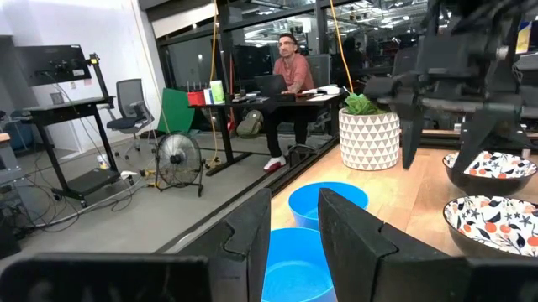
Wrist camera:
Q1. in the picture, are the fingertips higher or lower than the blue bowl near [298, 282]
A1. higher

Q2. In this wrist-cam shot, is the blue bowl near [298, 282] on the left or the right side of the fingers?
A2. right

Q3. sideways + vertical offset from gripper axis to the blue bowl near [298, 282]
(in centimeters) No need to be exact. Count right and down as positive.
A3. (2, 20)

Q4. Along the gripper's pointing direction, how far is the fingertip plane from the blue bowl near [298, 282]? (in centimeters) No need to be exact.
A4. 16

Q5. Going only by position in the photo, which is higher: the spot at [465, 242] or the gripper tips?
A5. the gripper tips

